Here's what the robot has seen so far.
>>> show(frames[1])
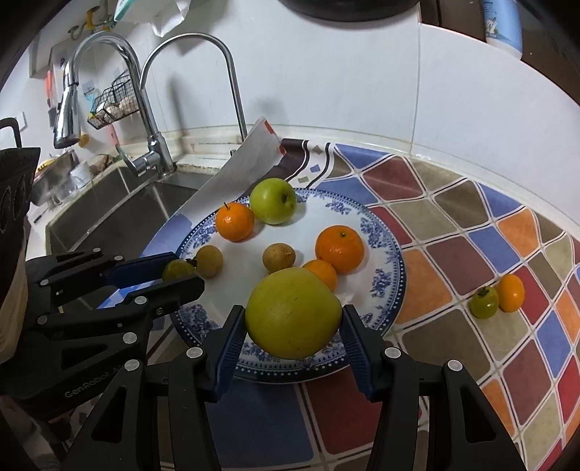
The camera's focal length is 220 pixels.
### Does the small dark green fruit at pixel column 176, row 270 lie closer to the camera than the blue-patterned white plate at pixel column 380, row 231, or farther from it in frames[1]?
closer

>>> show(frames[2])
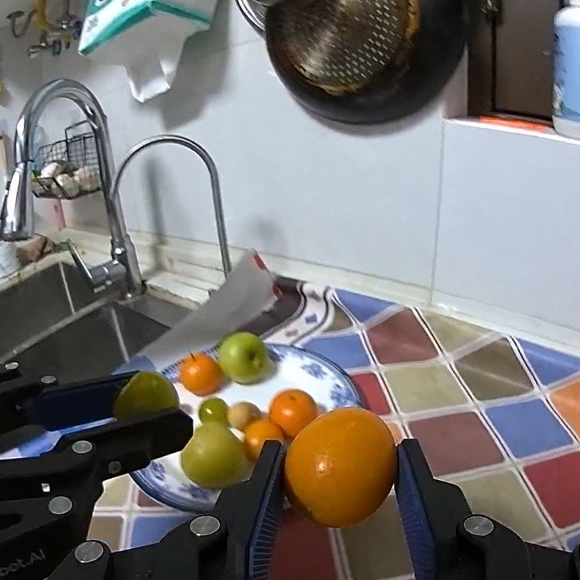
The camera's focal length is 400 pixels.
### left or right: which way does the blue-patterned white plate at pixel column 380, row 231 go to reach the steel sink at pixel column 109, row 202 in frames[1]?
left

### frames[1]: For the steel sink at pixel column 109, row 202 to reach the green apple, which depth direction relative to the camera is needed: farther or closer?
closer

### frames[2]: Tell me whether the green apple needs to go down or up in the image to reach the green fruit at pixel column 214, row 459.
down

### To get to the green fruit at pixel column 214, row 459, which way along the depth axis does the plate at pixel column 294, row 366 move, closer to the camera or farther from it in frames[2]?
closer

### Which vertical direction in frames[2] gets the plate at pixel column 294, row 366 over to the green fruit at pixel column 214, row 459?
down

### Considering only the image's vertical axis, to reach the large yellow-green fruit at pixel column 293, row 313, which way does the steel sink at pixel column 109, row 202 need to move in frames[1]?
down

